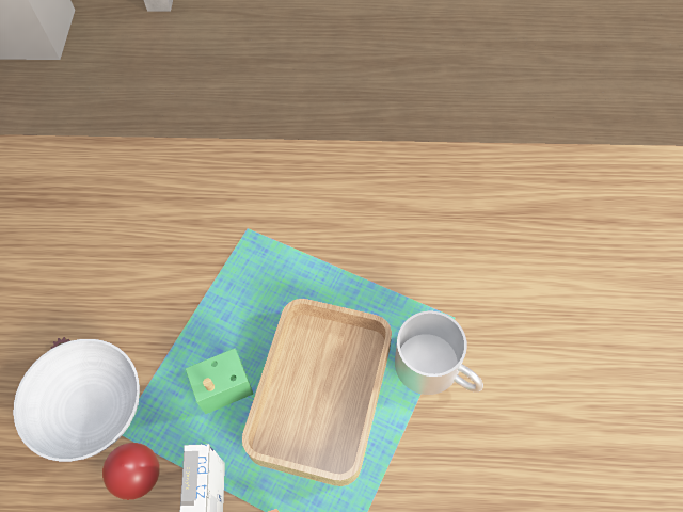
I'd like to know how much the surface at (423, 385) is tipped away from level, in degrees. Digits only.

90

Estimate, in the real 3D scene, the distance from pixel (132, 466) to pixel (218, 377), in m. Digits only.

0.143

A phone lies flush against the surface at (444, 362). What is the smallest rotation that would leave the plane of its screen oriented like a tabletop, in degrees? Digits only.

0

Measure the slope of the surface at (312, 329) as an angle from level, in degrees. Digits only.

0

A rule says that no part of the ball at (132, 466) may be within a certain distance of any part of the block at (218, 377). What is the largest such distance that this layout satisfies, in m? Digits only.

0.076

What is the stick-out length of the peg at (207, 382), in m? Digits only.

0.019

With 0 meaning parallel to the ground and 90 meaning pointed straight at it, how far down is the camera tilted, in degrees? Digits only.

62

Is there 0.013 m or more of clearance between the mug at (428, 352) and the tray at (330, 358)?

No.

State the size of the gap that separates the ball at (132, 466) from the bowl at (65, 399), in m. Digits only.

0.007

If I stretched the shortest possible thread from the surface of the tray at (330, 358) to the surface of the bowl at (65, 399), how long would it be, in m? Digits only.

0.137

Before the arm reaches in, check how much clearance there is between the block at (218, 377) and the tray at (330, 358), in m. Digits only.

0.012

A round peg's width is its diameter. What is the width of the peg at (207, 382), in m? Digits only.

0.011

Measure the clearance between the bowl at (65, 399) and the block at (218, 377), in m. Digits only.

0.061

